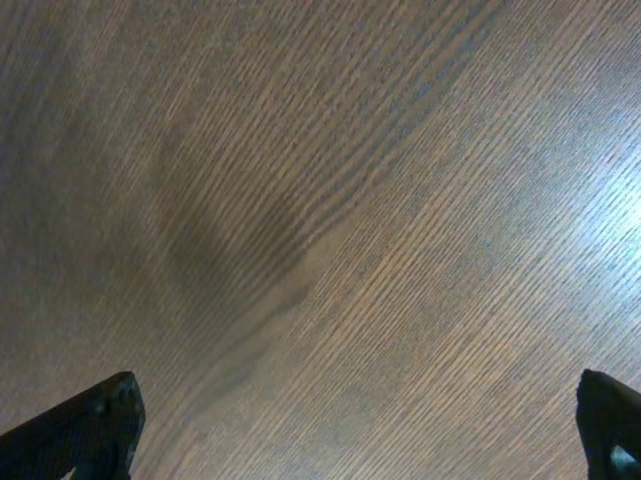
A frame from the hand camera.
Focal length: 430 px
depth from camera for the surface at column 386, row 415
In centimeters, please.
21.1 centimeters.

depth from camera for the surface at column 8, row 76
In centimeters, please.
20.4 centimeters.

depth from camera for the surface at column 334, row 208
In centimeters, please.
19.4 centimeters.

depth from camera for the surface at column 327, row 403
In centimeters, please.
21.5 centimeters.

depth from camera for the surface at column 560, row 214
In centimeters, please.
18.0 centimeters.

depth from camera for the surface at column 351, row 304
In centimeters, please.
20.2 centimeters.

